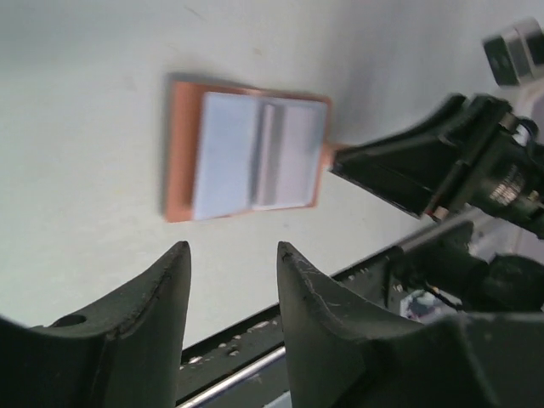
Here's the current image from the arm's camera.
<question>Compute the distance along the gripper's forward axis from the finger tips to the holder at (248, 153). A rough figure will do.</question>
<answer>The remaining forward travel before the fingers are even with the holder at (248, 153) is 14 cm.</answer>
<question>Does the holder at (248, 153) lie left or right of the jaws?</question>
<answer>To center on the holder at (248, 153), the arm must translate right.</answer>
